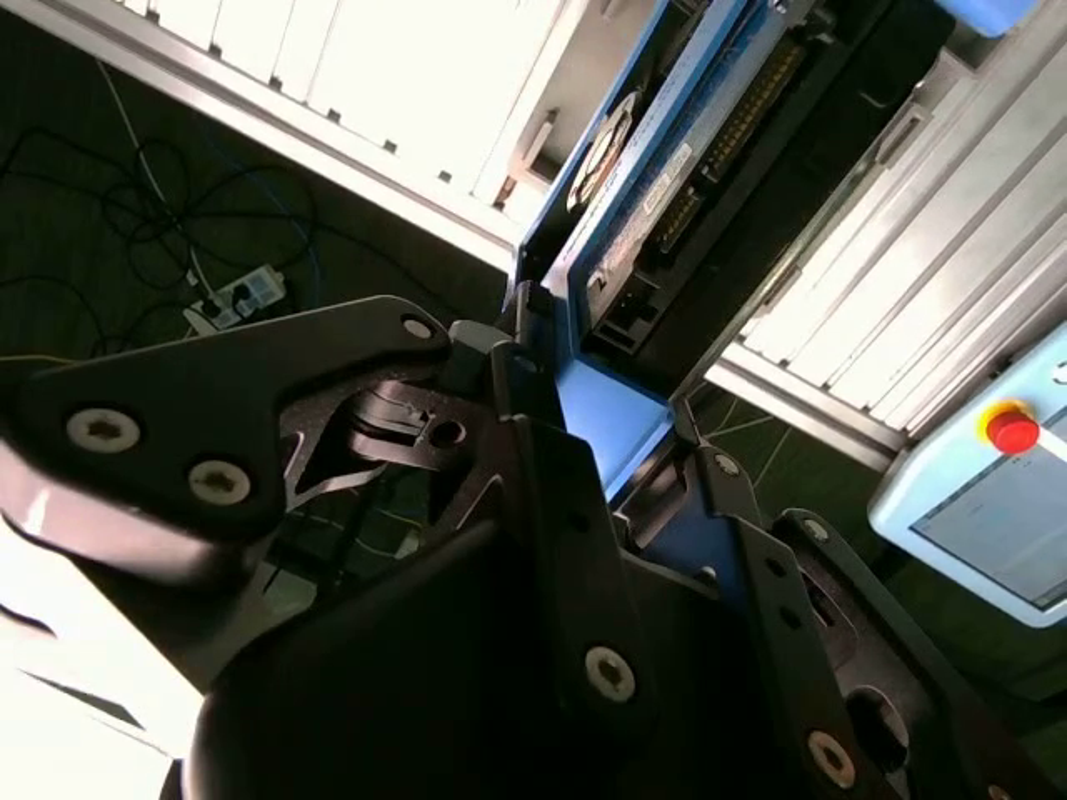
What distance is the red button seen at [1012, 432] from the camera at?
Approximately 44.3 cm.

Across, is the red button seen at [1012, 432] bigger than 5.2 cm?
no

